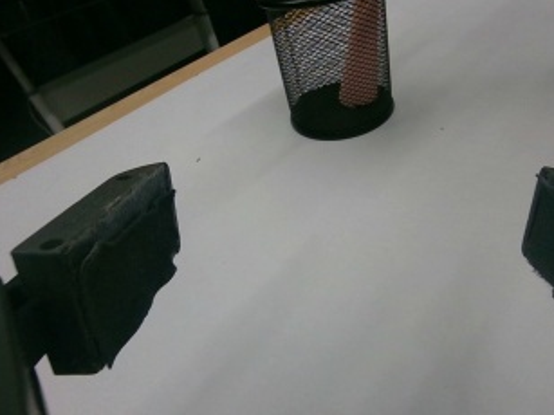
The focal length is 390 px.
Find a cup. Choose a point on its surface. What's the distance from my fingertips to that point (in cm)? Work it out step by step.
Where the fingertips would meet: at (357, 205), depth ≈ 11.2 cm
Cup: at (338, 71), depth ≈ 26.2 cm
Forward = object depth − fingertip depth = 26.2 − 11.2 = 15.0 cm
Right of the fingertips ≈ 0.0 cm
Down from the fingertips ≈ -8.7 cm
Total distance = √(forward² + right² + down²) = √(15.0² + 0.0² + (-8.7)²) = 17.3 cm
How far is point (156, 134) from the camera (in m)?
0.35
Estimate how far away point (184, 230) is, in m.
0.25
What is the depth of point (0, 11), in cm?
128.4
